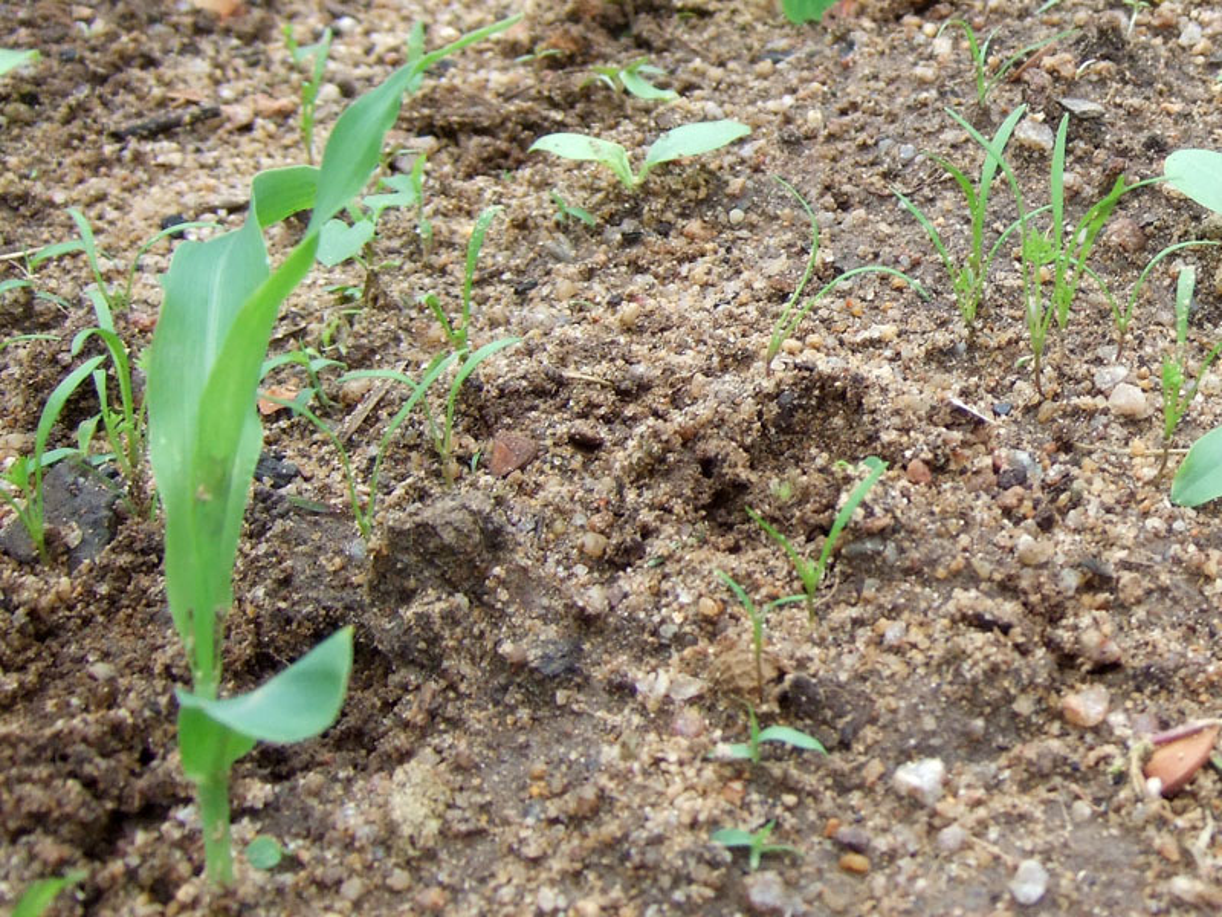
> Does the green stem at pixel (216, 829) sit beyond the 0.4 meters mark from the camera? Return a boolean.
False
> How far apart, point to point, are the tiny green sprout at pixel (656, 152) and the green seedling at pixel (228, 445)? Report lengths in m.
About 0.147 meters.
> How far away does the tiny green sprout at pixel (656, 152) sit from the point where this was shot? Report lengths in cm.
About 38.1 centimeters.
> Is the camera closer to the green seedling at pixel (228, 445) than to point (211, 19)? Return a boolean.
True
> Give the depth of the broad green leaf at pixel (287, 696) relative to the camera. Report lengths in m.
About 0.245 meters.
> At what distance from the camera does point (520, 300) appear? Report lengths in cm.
About 38.1 centimeters.
